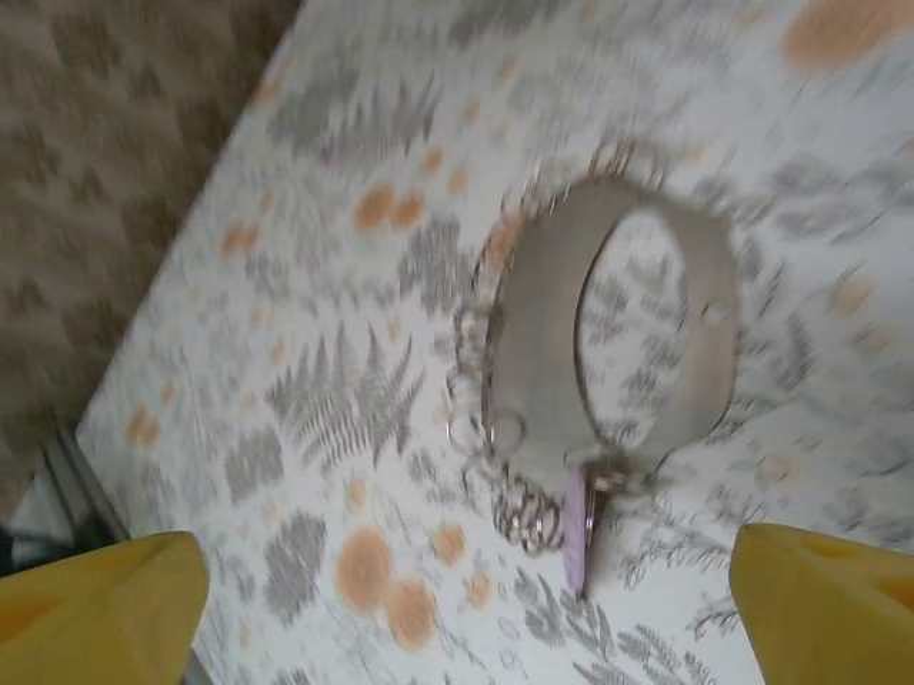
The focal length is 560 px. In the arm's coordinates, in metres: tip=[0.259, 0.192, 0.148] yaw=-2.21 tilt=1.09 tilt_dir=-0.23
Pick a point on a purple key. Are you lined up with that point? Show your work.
Purple key: at (576, 485)
Spot straight below the gripper: (710, 599)
Offset right in the picture ≈ -0.038 m
Offset up in the picture ≈ 0.043 m
Picture right, in the arm's axes = (cos(yaw), sin(yaw)) = (cos(-2.21), sin(-2.21)) = (-0.597, -0.803)
Picture up, in the arm's axes = (-sin(yaw), cos(yaw)) = (0.803, -0.597)
Move = offset right × picture right + offset up × picture up = -0.038 × (-0.597, -0.803) + 0.043 × (0.803, -0.597) = (0.057, 0.005) m
Target = tip + move = (0.259, 0.192) + (0.057, 0.005) = (0.316, 0.197) m
Length of the move = √(0.057² + 0.005²) = 0.057 m
Lined up (within 0.02 m)? 0.057 ≥ 0.02, so no
